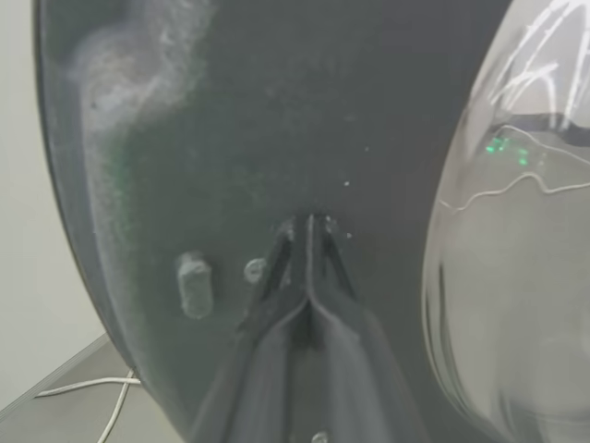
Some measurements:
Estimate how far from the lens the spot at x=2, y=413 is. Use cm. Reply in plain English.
About 80.3 cm from the camera.
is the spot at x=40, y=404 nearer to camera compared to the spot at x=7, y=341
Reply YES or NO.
NO.
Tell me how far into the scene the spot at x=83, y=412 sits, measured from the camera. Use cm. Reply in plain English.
The spot at x=83, y=412 sits about 85.6 cm away.
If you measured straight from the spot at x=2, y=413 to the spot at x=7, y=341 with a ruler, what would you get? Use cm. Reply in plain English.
~15.2 cm
